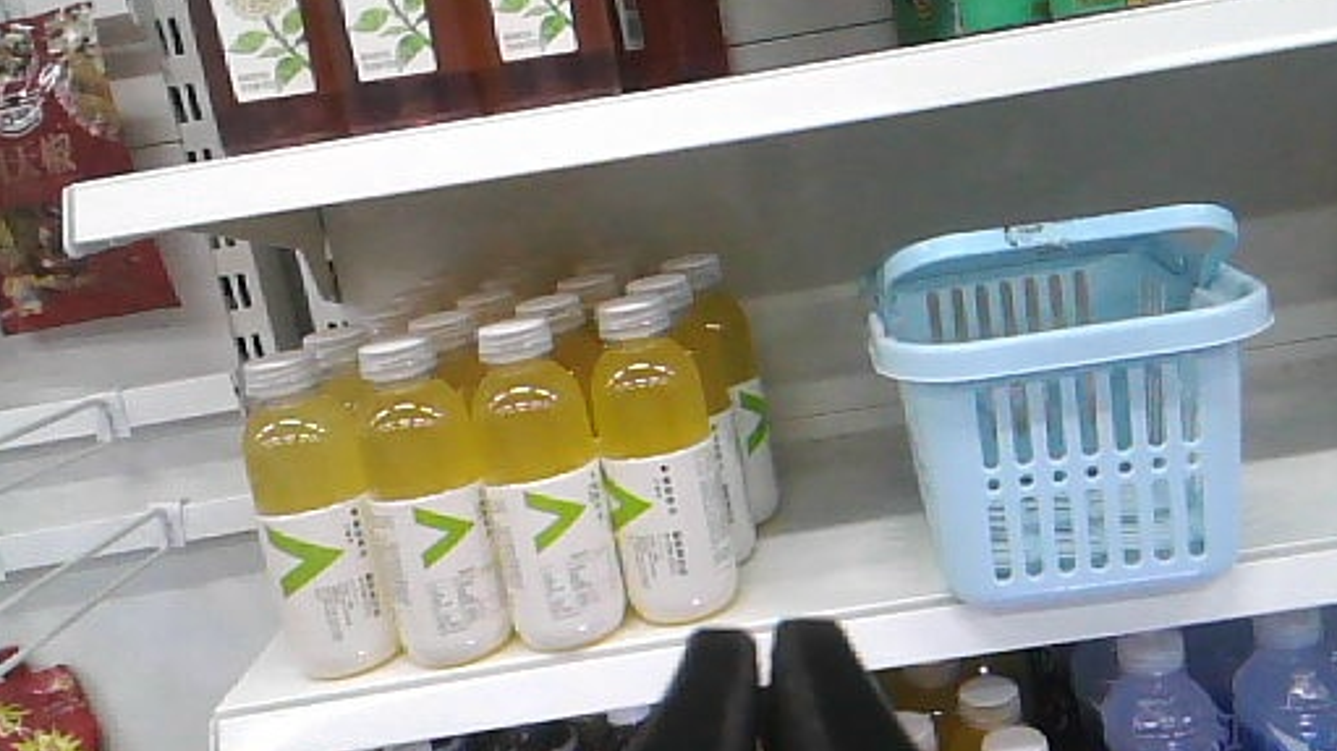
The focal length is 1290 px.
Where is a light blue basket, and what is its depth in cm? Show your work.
Pixel: (1081, 456)
Edges: (1056, 223), (1104, 594)
Size in pixels = √((1104 - 1056)² + (594 - 223)²) = 374 px
True size ≈ 19.5 cm
Depth = focal length · true size / size in pixels = 1290 · 19.5 / 374 = 67.3 cm
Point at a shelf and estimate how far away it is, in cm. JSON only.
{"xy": [833, 516], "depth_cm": 86.6}
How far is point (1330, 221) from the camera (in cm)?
100.8
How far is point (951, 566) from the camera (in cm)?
68.7
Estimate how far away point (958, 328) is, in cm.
87.8
